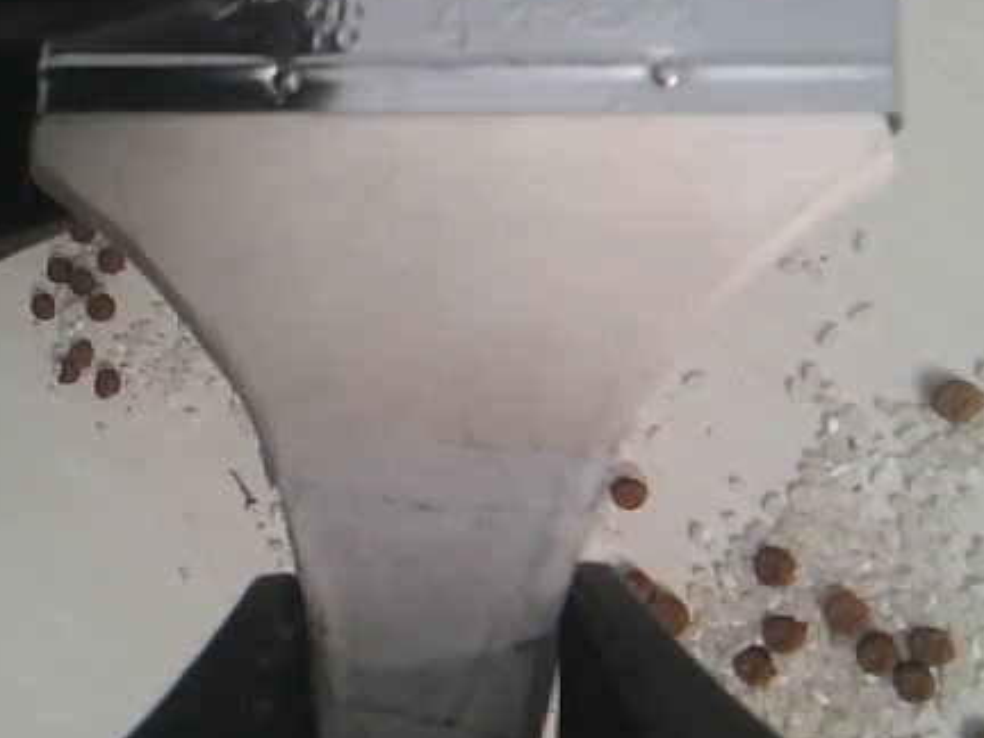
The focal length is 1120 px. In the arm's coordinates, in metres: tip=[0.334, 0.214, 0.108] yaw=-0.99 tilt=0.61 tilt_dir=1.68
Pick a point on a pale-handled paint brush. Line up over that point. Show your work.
Pale-handled paint brush: at (465, 297)
Where the gripper would land: (744, 463)
Error right in the picture ≈ 0.014 m (as if seen from straight overhead; perspective puts the point's pixel left of the landing spot)
Error up in the picture ≈ 0.040 m
Picture right, in the arm's axes = (cos(yaw), sin(yaw)) = (cos(-0.99), sin(-0.99)) = (0.549, -0.836)
Picture up, in the arm's axes = (-sin(yaw), cos(yaw)) = (0.836, 0.549)
Move = error right * picture right + error up * picture up = 0.014 * (0.549, -0.836) + 0.040 * (0.836, 0.549) = (0.041, 0.010) m
New position = tip + move = (0.334, 0.214) + (0.041, 0.010) = (0.375, 0.224) m
Length of the move = sqrt(0.041^2 + 0.010^2) = 0.042 m
Lined up already (within 0.02 m)? 0.042 >= 0.02, so no
